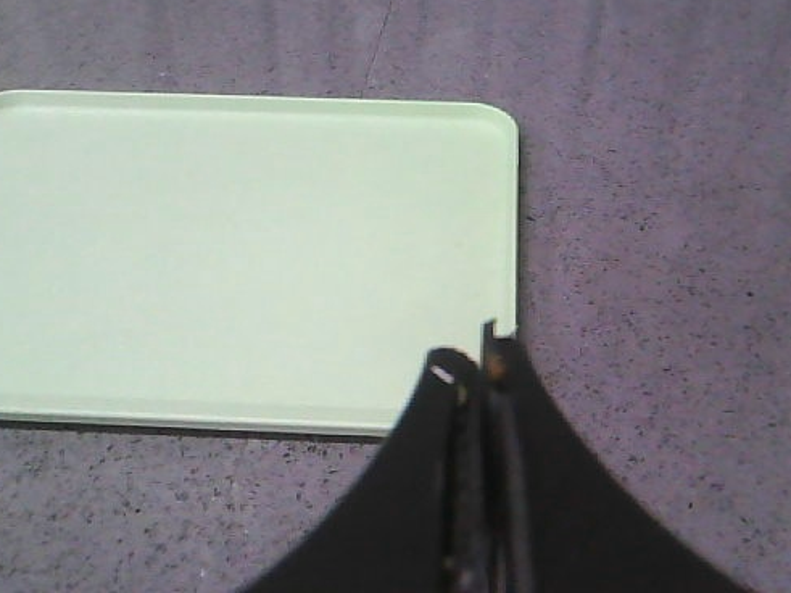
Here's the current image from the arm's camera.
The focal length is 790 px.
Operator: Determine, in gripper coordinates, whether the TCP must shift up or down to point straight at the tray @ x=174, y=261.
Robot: You'd move down.
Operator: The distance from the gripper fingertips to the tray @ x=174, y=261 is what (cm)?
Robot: My estimate: 34.5 cm.
